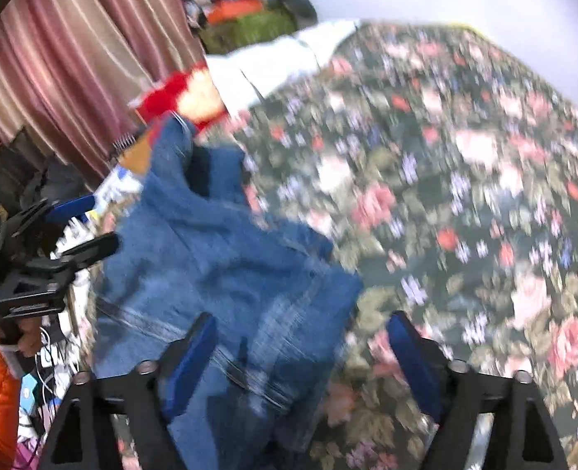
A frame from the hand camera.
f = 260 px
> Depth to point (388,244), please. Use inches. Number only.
10
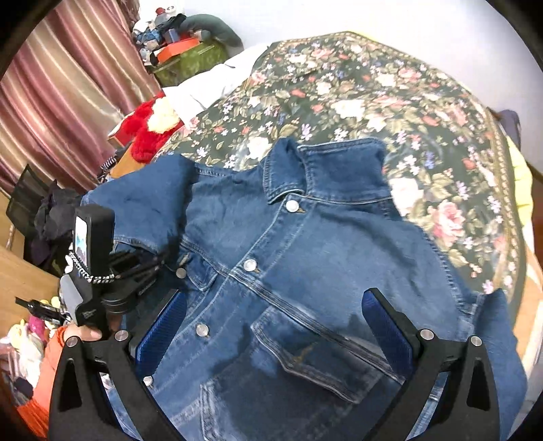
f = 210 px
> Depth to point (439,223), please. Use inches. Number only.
8
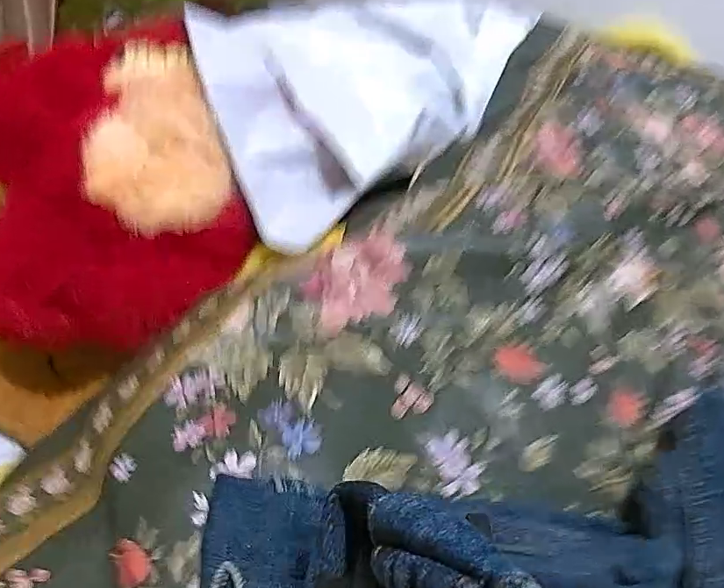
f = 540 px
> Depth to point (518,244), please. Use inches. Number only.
11
